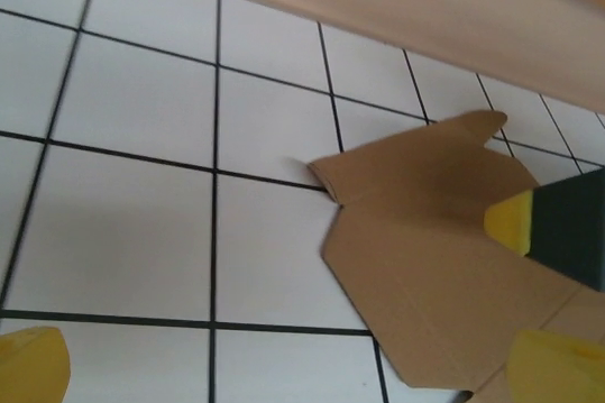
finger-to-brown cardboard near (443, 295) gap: 241 mm
